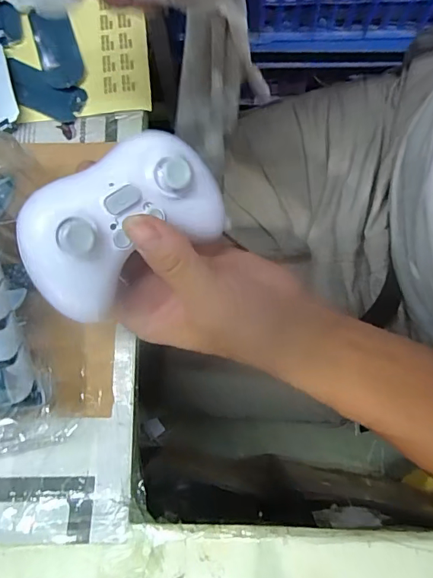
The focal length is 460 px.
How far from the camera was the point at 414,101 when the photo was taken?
0.450m

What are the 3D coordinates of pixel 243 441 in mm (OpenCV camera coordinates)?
(61, 342, 1037)

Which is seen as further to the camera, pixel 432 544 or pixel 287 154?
pixel 287 154

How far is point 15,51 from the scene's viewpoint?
384 millimetres

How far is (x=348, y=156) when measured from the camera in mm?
507

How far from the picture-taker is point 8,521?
0.981ft

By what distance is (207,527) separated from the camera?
29.7 cm

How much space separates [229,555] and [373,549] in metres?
0.090

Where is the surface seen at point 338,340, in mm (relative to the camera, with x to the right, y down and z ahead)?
(79, 33, 298)

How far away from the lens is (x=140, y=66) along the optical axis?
37.4cm

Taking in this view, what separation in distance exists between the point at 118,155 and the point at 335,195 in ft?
1.067

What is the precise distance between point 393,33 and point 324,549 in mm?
771

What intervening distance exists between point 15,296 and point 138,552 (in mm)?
179

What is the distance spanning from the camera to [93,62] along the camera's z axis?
376 mm

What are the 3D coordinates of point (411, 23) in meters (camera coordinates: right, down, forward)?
(0.314, -0.426, 0.742)

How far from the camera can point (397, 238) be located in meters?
0.418

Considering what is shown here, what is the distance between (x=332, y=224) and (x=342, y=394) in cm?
25.1

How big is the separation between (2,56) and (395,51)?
0.646 m

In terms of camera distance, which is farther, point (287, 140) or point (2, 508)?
point (287, 140)

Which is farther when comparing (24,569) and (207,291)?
(24,569)

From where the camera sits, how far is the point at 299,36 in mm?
753

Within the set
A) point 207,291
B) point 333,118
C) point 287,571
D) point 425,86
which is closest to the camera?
point 207,291

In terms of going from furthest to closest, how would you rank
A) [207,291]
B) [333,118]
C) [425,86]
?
[333,118], [425,86], [207,291]
